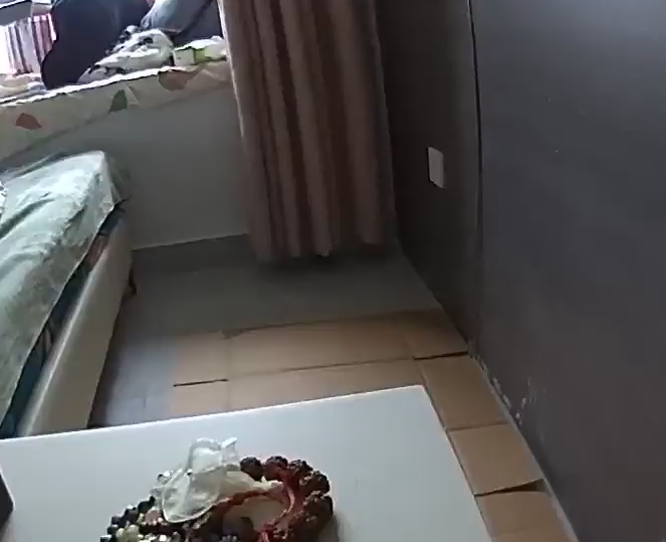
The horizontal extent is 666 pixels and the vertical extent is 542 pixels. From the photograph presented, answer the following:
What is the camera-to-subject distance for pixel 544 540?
2.892ft

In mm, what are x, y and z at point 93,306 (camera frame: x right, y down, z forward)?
(-493, 63, 1224)

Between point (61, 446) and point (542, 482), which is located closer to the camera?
point (61, 446)

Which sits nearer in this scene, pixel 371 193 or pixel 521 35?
pixel 521 35

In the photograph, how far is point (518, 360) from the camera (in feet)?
3.73

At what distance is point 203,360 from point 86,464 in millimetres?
1040

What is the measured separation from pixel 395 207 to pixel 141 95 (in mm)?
840

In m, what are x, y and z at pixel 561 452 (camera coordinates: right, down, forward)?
(0.395, 0.272, 0.966)

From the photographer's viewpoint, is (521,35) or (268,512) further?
(521,35)

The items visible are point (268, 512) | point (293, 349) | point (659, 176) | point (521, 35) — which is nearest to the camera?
point (268, 512)

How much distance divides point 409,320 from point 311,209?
0.46 metres

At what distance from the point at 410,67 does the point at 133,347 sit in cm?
103.6

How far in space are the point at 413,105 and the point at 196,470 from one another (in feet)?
4.68

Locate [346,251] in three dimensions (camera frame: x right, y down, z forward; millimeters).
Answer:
(43, -62, 2010)

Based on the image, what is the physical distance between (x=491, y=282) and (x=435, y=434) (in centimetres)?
87.5

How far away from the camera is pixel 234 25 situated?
1588mm

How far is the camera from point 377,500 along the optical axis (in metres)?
0.37

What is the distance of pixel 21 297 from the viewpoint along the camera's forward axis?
83.3 cm

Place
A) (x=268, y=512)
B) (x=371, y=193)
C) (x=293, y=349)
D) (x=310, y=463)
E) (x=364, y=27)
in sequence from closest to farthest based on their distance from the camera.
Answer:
(x=268, y=512) → (x=310, y=463) → (x=293, y=349) → (x=364, y=27) → (x=371, y=193)

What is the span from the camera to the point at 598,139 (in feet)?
2.57

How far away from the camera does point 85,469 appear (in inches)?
16.16

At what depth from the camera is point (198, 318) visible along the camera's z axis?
5.407ft

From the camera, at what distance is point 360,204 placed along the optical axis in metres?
1.88
